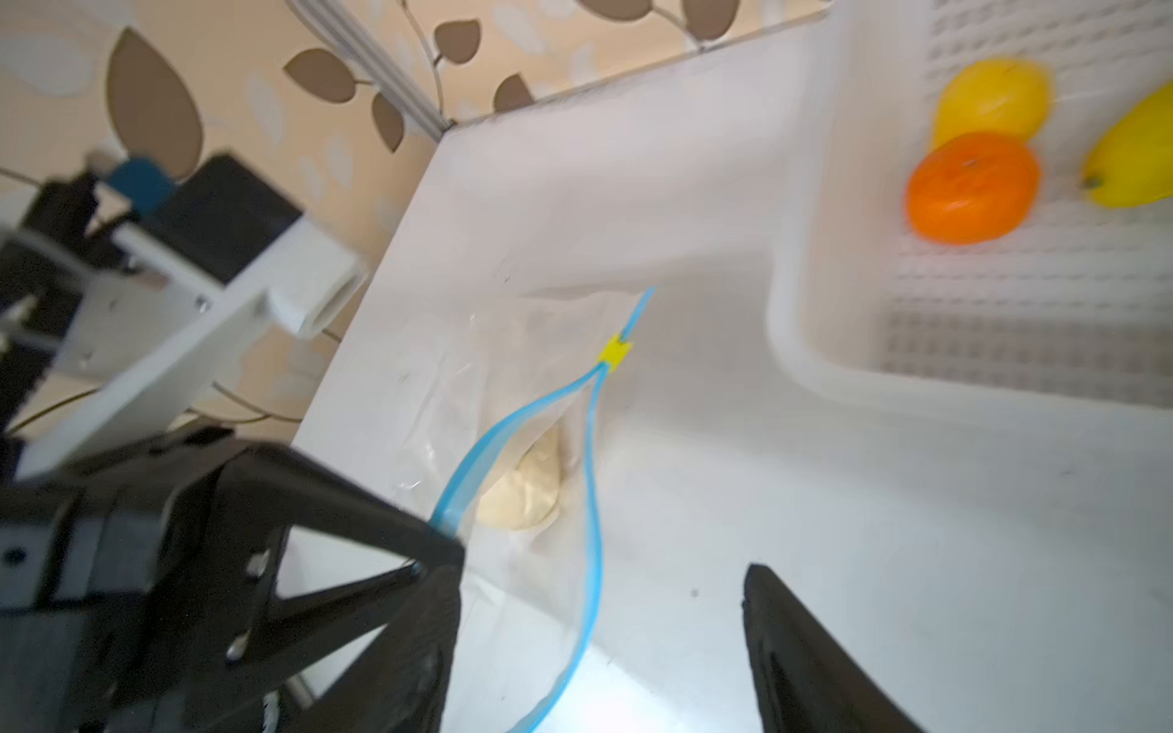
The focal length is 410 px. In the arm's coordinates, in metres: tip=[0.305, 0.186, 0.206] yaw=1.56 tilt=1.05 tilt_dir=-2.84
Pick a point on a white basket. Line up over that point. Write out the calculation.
White basket: pixel (1016, 331)
Going straight down, the gripper lands at: (751, 593)
Offset right in the image ≈ 0.165 m
Offset up in the image ≈ 0.116 m
Image right, in the arm's axes = (cos(yaw), sin(yaw)) = (cos(1.56), sin(1.56)) = (0.011, 1.000)
Image up, in the arm's axes = (-sin(yaw), cos(yaw)) = (-1.000, 0.011)
Move = offset right × image right + offset up × image up = 0.165 × (0.011, 1.000) + 0.116 × (-1.000, 0.011) = (-0.114, 0.166) m
Target = tip + move = (0.305, 0.186) + (-0.114, 0.166) = (0.191, 0.352) m
Length of the move = √((-0.114)² + 0.166²) = 0.201 m
Lined up to begin with (within 0.02 m)? 0.201 ≥ 0.02, so no
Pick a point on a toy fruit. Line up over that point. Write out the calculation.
Toy fruit: pixel (971, 192)
Going straight down, the gripper lands at: (751, 593)
Offset right in the image ≈ 0.157 m
Offset up in the image ≈ 0.176 m
Image right, in the arm's axes = (cos(yaw), sin(yaw)) = (cos(1.56), sin(1.56)) = (0.011, 1.000)
Image up, in the arm's axes = (-sin(yaw), cos(yaw)) = (-1.000, 0.011)
Move = offset right × image right + offset up × image up = 0.157 × (0.011, 1.000) + 0.176 × (-1.000, 0.011) = (-0.174, 0.159) m
Target = tip + move = (0.305, 0.186) + (-0.174, 0.159) = (0.131, 0.345) m
Length of the move = √((-0.174)² + 0.159²) = 0.236 m
Lined up to begin with (within 0.02 m)? 0.236 ≥ 0.02, so no
